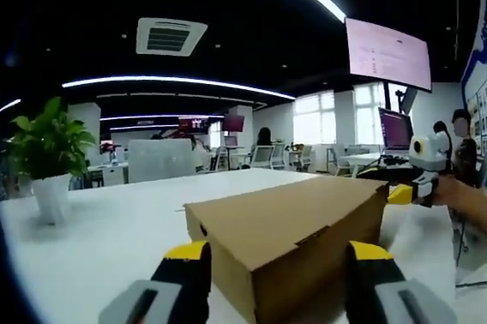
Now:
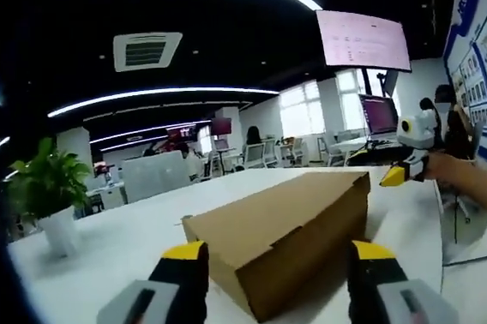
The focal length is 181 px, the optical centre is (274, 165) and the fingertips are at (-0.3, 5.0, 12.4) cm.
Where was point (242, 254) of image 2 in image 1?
[253, 254]
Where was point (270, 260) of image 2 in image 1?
[282, 263]
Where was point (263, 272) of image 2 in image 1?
[274, 275]
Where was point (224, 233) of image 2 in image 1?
[230, 227]
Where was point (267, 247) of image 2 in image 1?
[290, 246]
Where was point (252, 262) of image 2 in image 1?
[265, 266]
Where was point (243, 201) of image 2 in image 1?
[253, 195]
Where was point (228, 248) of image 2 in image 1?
[236, 244]
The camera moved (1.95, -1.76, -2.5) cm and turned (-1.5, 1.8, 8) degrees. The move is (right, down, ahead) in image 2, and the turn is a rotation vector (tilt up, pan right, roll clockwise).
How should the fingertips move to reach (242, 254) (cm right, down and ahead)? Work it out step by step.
Same point in image 1: (253, 254)
Lens distortion: too large to triangulate
Depth by eye ≈ 14.1 cm
Right of the camera ≈ -2.8 cm
Down from the camera ≈ 7.6 cm
Offset = (right, down, depth) - fingertips = (-2.8, 7.6, 14.1) - (-0.3, 5.0, 12.4) = (-2.5, 2.6, 1.7) cm
Would the fingertips close on that exact spot? no
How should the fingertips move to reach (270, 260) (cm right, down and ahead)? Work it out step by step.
Same point in image 1: (282, 263)
Lens distortion: too large to triangulate
Depth by eye ≈ 14.6 cm
Right of the camera ≈ -0.4 cm
Down from the camera ≈ 8.4 cm
Offset = (right, down, depth) - fingertips = (-0.4, 8.4, 14.6) - (-0.3, 5.0, 12.4) = (-0.1, 3.4, 2.2) cm
Would the fingertips close on that exact spot? no
